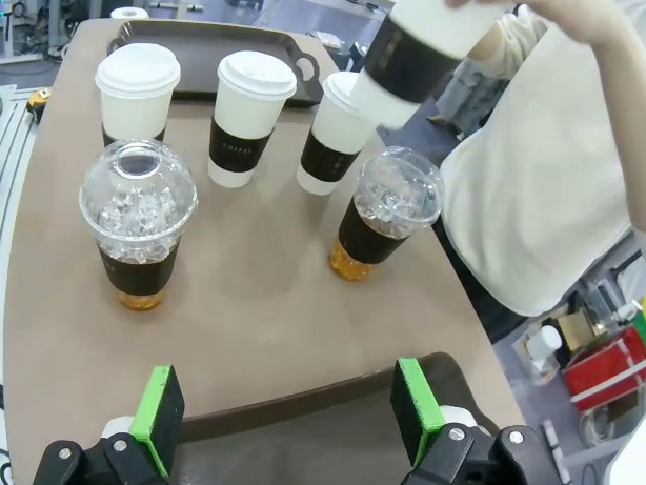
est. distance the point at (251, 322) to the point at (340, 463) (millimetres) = 172
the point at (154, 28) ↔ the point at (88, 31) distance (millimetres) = 150
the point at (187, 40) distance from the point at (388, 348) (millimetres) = 697
